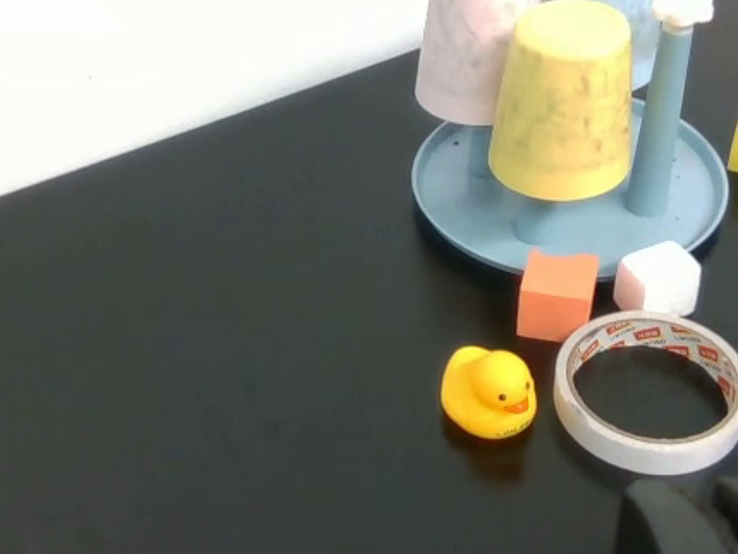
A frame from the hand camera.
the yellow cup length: 4.4 inches
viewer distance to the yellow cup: 23.4 inches
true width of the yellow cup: 2.8 inches
